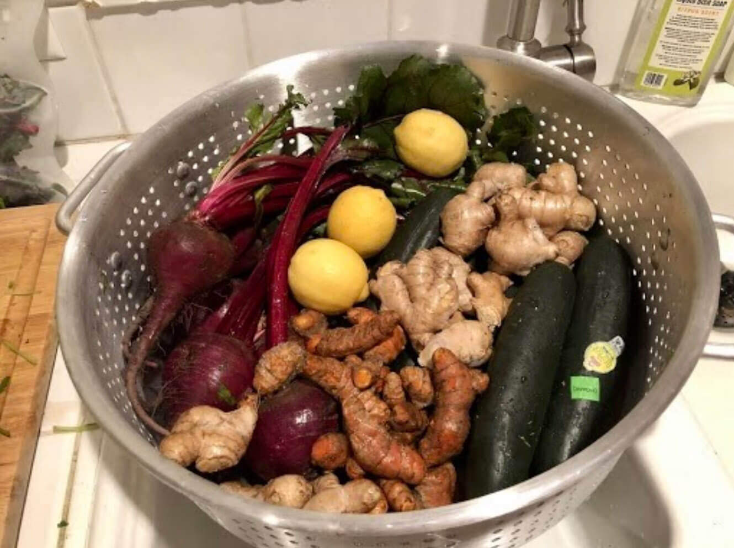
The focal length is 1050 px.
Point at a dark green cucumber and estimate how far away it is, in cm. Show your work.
Pixel: (580, 370)
Edge pixels: (563, 460), (616, 242)
Apparent size = √((616 - 563)² + (460 - 242)²) = 224 px
True size ≈ 16.3 cm
Depth = focal length × true size / apparent size = 1050 × 16.3 / 224 = 76.4 cm
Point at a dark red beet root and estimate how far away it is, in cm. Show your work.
Pixel: (175, 283)
Edge pixels: (133, 407), (202, 224)
Apparent size = √((202 - 133)² + (407 - 224)²) = 196 px
True size ≈ 14.7 cm
Depth = focal length × true size / apparent size = 1050 × 14.7 / 196 = 78.8 cm
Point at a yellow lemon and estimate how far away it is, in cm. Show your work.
Pixel: (327, 276)
Edge pixels: (291, 261), (368, 292)
Apparent size = √((368 - 291)² + (292 - 261)²) = 83 px
True size ≈ 6.4 cm
Depth = focal length × true size / apparent size = 1050 × 6.4 / 83 = 81.0 cm
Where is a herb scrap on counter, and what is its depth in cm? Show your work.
Pixel: (75, 428)
Edge pixels: (53, 430), (98, 426)
Apparent size = √((98 - 53)² + (430 - 426)²) = 45 px
True size ≈ 3.6 cm
Depth = focal length × true size / apparent size = 1050 × 3.6 / 45 = 84.0 cm
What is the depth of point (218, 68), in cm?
97.2
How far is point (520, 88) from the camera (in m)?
0.837
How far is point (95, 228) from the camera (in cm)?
74.4
